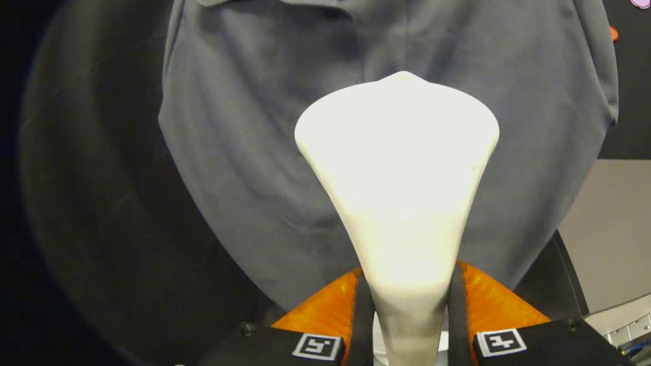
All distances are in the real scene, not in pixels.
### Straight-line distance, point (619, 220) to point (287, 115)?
46 centimetres

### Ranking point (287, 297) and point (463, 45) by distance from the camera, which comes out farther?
Point (287, 297)

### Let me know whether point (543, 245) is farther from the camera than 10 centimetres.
Yes

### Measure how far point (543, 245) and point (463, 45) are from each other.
25 centimetres

